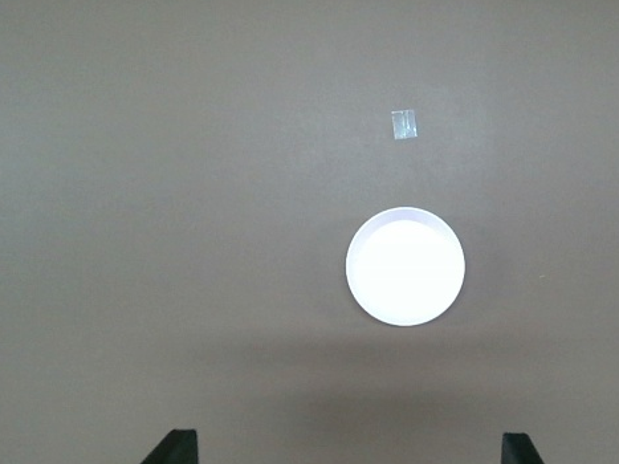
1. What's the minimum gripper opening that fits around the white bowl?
12.8 cm
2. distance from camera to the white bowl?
55.6 cm
